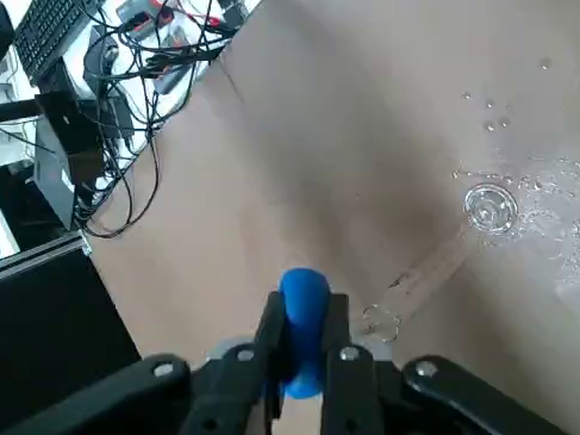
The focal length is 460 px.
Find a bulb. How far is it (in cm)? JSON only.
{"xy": [301, 323], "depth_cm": 13.4}
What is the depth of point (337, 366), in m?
0.104
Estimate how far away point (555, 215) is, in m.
0.476
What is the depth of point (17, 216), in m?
1.769
